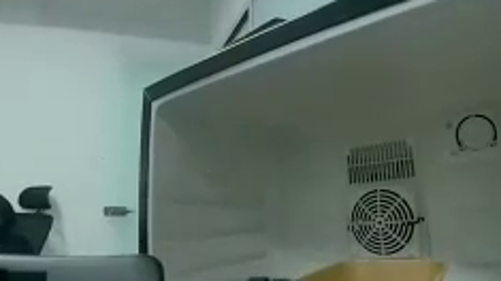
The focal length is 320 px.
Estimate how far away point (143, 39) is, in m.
2.61
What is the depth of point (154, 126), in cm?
35.7
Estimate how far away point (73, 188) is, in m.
2.10
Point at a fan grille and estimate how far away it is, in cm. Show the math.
Position in the image: (382, 216)
Edge pixels: (359, 199), (405, 245)
Size in the image = √((405 - 359)² + (245 - 199)²) = 65 px
True size ≈ 8.1 cm
Depth = focal length · true size / size in the image = 320 · 8.1 / 65 = 39.9 cm
